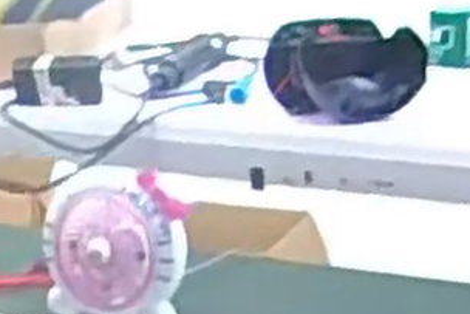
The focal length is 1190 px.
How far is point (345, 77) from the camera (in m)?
1.171
